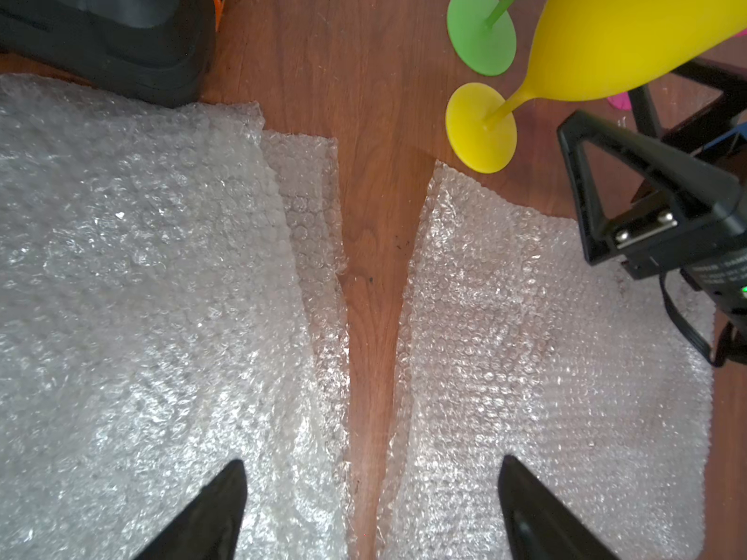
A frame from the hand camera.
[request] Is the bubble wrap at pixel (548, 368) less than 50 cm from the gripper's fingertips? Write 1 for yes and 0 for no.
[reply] 1
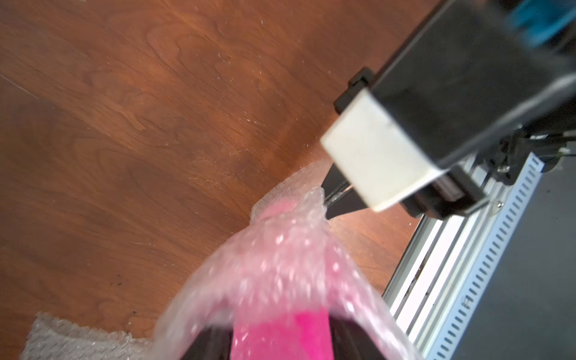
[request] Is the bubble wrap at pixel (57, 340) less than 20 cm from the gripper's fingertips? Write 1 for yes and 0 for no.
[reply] 0
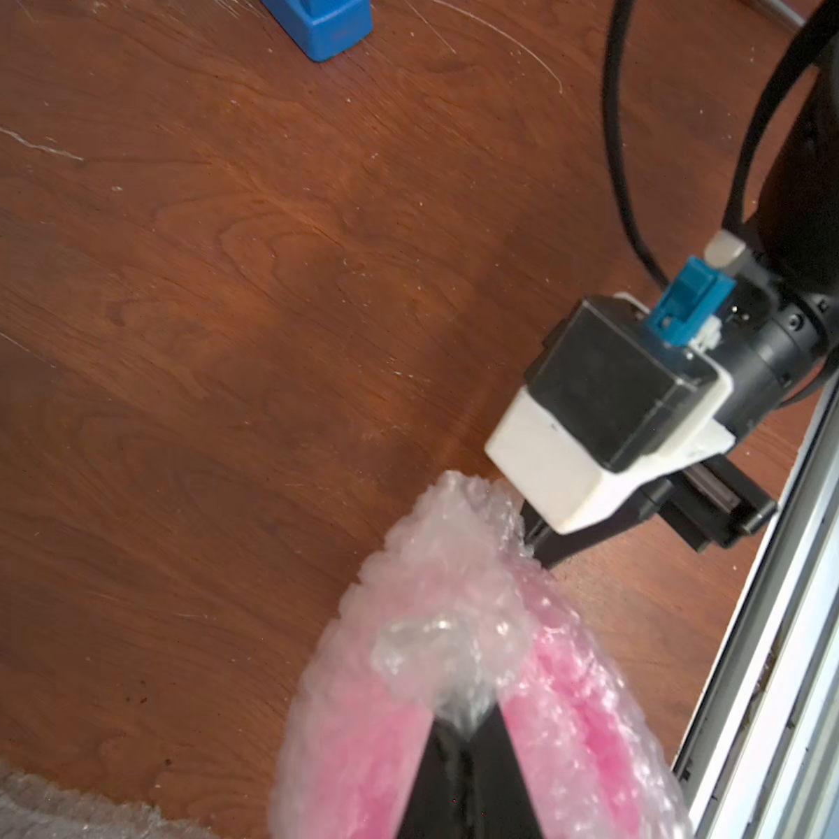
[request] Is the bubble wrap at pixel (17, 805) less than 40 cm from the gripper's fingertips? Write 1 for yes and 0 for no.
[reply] 1
